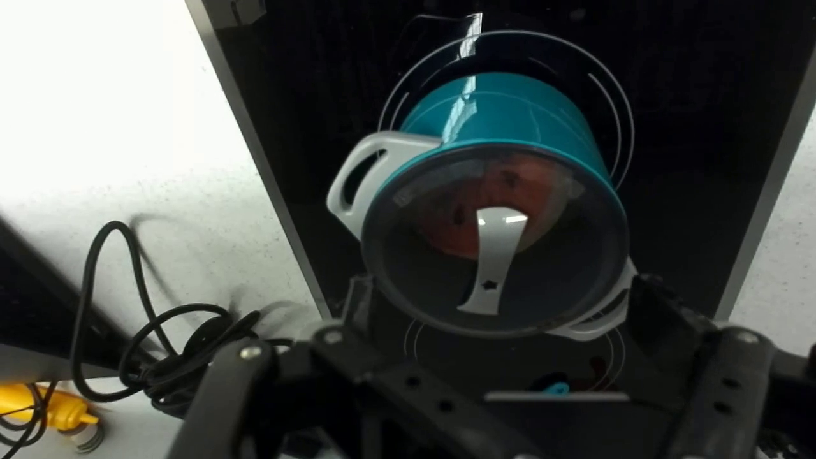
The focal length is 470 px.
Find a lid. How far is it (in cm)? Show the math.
Location: (497, 236)
Endpoints: (362, 243), (627, 236)
Apparent size = sqrt((627 - 362)^2 + (243 - 236)^2) = 265 px
True size ≈ 11.0 cm
Depth = focal length * true size / apparent size = 470 * 11.0 / 265 = 19.5 cm
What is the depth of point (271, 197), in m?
0.310
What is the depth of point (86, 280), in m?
0.294
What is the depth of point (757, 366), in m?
0.097
